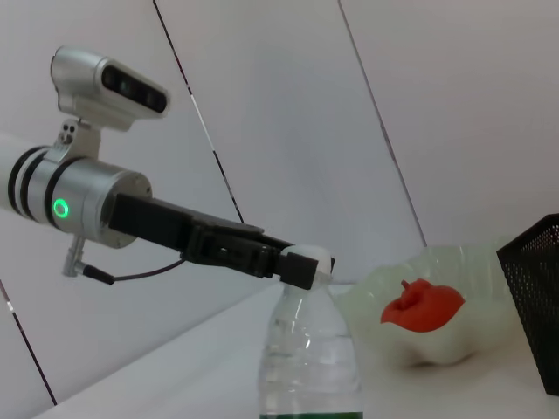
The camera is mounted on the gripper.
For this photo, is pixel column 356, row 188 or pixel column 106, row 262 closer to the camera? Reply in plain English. Of pixel column 356, row 188 and pixel column 106, row 262, the one in front from the camera's view is pixel column 356, row 188.
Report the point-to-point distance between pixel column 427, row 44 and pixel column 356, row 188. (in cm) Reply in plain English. Straight-line distance, pixel column 427, row 44 to pixel column 356, row 188: 23.3 cm.
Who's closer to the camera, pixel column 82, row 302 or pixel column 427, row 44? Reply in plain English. Of pixel column 427, row 44 and pixel column 82, row 302, the one nearer the lens is pixel column 427, row 44.
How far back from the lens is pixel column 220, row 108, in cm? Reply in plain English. Relative to the camera, pixel column 220, row 108 sits at a depth of 93.3 cm.
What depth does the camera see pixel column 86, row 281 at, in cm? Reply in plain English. The depth of pixel column 86, row 281 is 88.8 cm.
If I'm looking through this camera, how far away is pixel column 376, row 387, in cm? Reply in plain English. Measured from the camera, pixel column 376, row 387 is 47.6 cm away.
